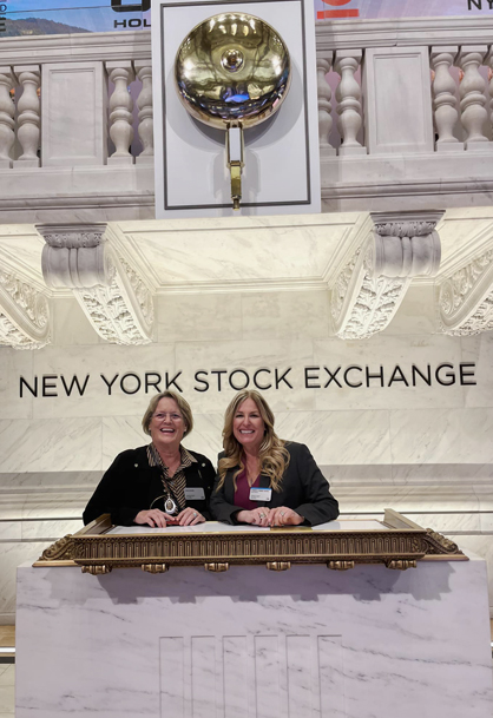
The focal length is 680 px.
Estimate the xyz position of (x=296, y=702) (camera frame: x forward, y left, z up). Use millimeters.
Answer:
(2812, -208, -1427)

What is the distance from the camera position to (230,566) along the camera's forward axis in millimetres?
2848

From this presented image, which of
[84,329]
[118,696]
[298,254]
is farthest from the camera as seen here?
[84,329]

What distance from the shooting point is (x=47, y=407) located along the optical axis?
6246 mm

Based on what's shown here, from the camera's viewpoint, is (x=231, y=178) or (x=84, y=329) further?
(x=84, y=329)

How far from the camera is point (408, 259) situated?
14.1ft

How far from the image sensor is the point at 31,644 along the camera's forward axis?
2824 millimetres

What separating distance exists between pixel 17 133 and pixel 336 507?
323cm

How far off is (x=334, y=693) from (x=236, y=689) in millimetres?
406

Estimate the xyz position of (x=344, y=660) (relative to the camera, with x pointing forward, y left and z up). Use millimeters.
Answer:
(2801, -408, -1250)

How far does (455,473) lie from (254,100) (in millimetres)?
3727

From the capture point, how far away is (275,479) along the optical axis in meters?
3.37

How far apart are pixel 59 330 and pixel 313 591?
421cm

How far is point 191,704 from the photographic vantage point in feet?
9.23

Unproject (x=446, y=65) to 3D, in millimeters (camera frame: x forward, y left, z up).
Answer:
(4492, -1327, 1950)

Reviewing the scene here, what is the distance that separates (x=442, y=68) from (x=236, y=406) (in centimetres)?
274

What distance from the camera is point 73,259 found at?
4.34m

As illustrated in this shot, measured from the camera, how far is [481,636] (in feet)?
9.03

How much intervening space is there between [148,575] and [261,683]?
0.65 m

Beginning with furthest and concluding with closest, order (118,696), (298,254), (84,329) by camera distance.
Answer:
1. (84,329)
2. (298,254)
3. (118,696)

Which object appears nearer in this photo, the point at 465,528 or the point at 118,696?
the point at 118,696

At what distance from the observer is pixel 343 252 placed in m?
5.32

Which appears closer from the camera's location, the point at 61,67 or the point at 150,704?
the point at 150,704
